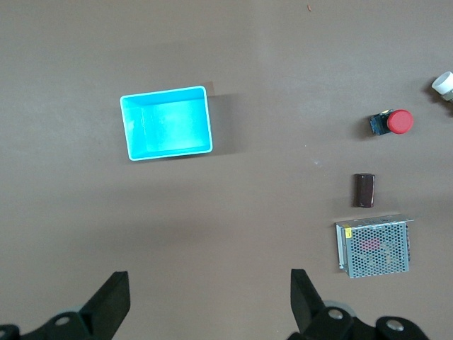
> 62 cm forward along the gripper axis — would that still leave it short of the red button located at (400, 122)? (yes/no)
No.
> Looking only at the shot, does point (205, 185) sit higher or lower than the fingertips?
In the shot, point (205, 185) appears higher than the fingertips.
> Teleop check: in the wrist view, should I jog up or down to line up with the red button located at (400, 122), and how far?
Move 11.9 cm up.
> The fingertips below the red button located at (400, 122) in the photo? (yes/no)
Yes.
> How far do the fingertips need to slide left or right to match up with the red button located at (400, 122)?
About 28.5 cm to the right, I think.
